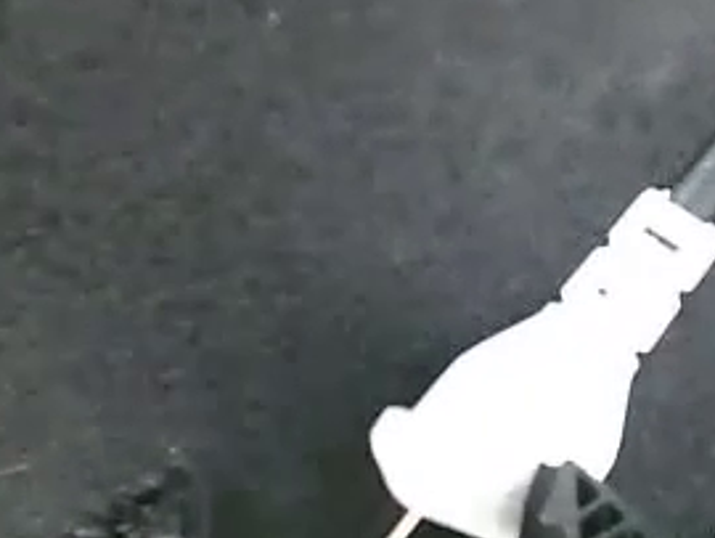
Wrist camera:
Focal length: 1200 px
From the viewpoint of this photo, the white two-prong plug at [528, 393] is 0.125 meters away.
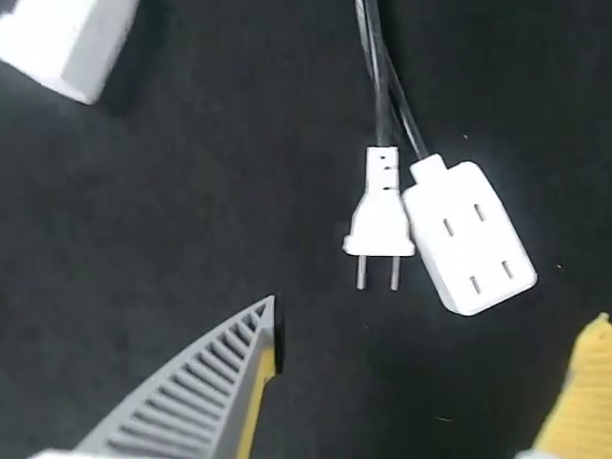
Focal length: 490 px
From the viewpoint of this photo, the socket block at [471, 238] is 0.173 meters away.
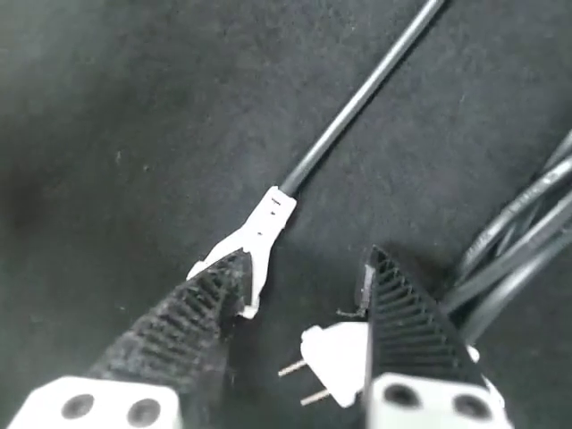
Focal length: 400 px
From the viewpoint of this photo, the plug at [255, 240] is 0.127 meters away.
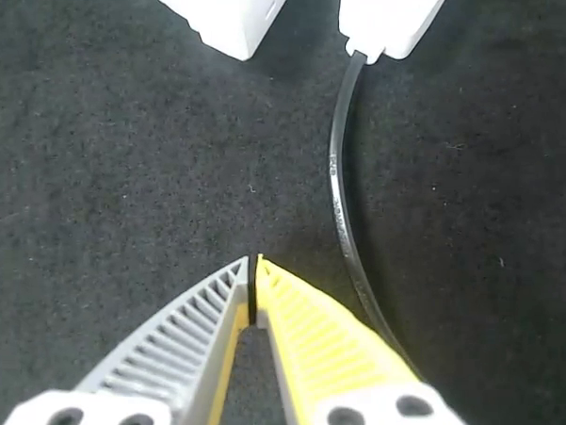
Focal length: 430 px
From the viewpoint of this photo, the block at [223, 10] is 0.134 meters away.
